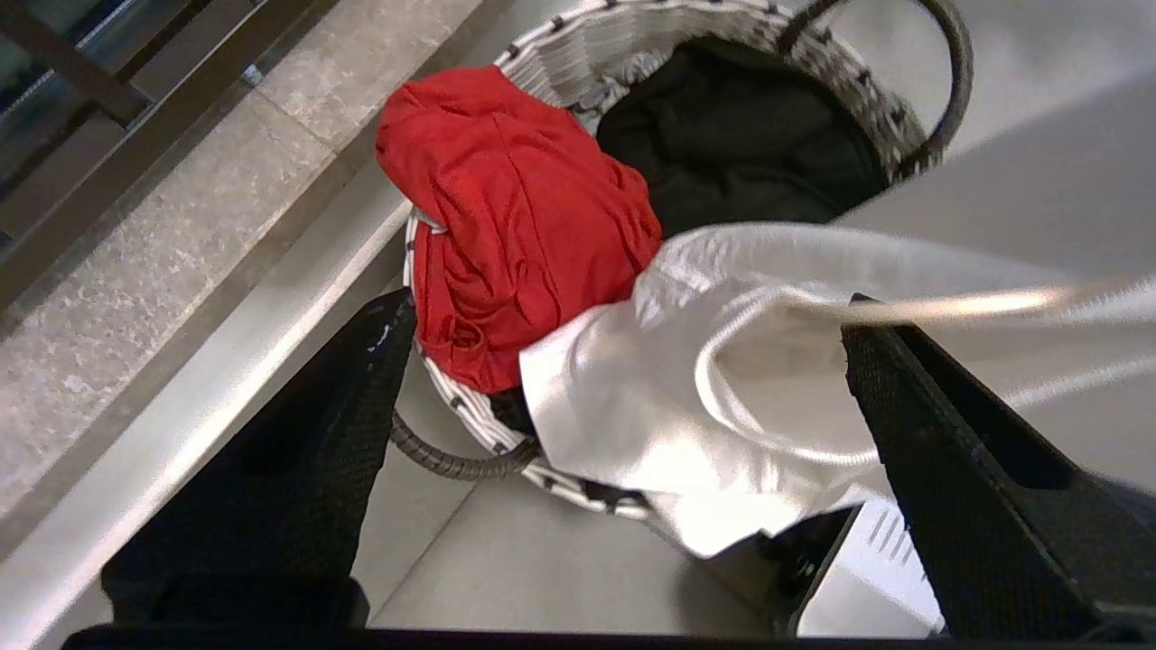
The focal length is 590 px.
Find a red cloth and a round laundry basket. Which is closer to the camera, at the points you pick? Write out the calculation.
Red cloth: pixel (491, 159), depth ≈ 37.0 cm
Round laundry basket: pixel (575, 48), depth ≈ 45.8 cm
Depths: 37.0 < 45.8
Closer to the camera: red cloth
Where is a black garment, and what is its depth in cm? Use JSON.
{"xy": [744, 143], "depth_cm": 41.8}
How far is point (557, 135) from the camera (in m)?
0.388
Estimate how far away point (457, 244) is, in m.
0.382
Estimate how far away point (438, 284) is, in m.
0.399
